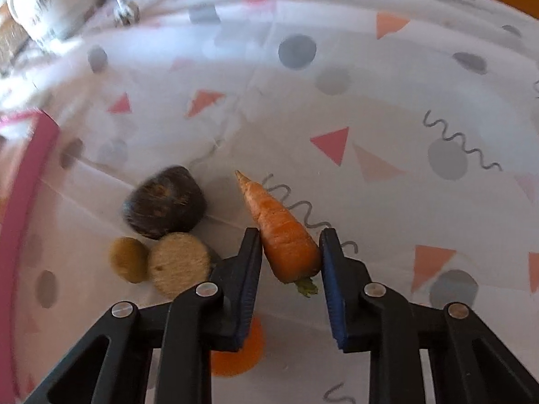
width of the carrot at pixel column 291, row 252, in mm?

17 millimeters

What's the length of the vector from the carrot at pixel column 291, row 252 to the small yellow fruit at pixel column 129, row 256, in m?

0.093 meters

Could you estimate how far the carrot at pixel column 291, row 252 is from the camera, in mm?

105 millimeters

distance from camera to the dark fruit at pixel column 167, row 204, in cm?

13.7 centimeters

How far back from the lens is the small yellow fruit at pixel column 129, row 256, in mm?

130 millimeters

